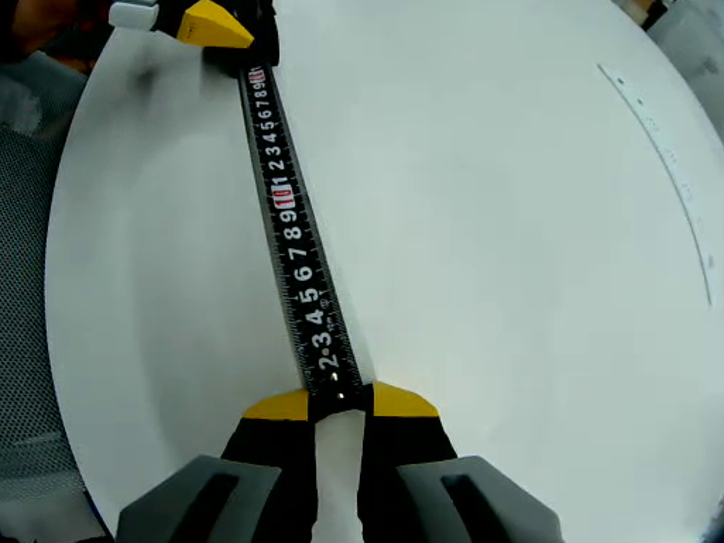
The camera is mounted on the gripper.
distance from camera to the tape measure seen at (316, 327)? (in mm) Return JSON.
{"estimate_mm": 113}
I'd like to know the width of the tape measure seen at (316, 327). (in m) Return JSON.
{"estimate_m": 0.021}
